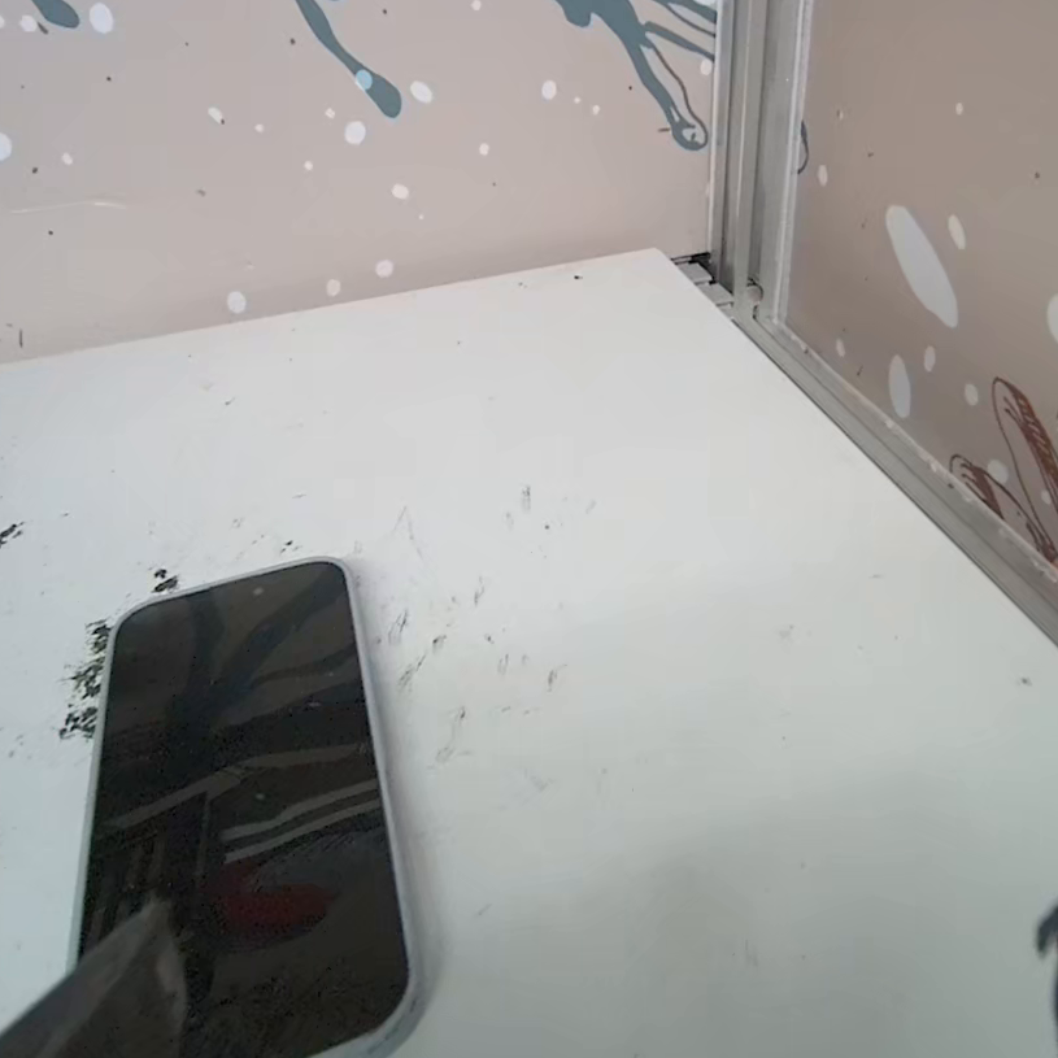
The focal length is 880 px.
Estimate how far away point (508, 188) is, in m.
0.493
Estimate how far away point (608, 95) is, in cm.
48.6
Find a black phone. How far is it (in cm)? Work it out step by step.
Position in the image: (239, 810)
Endpoints: (85, 879), (392, 823)
Apparent size = sqrt((392 - 85)^2 + (879 - 823)^2) = 312 px
Real size: about 7.5 cm
Distance from the camera = focal length * real size / apparent size = 880 * 7.5 / 312 = 21.2 cm
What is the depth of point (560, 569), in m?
0.310
